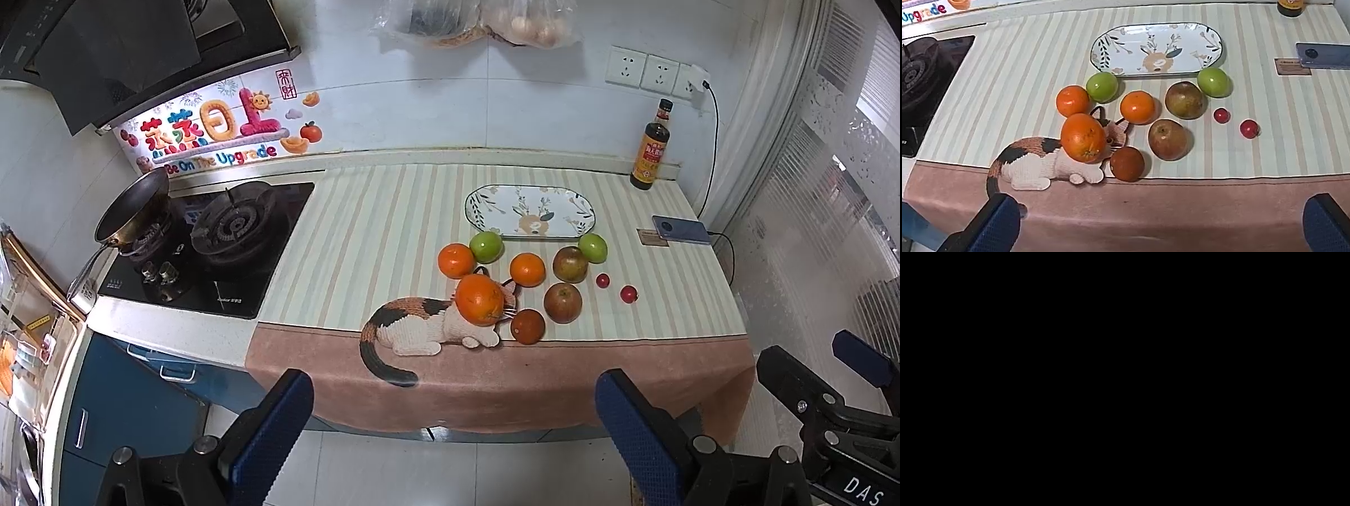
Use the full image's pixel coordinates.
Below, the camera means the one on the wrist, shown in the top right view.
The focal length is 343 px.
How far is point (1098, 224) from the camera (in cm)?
50.8
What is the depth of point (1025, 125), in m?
0.642
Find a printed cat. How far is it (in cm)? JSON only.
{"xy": [1037, 165], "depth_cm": 58.0}
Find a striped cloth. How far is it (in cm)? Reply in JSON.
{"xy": [1009, 77], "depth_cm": 73.7}
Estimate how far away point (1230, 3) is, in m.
0.828
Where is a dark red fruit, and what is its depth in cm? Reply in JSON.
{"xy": [1128, 164], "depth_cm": 52.0}
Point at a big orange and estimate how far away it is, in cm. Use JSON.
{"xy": [1082, 137], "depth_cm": 53.3}
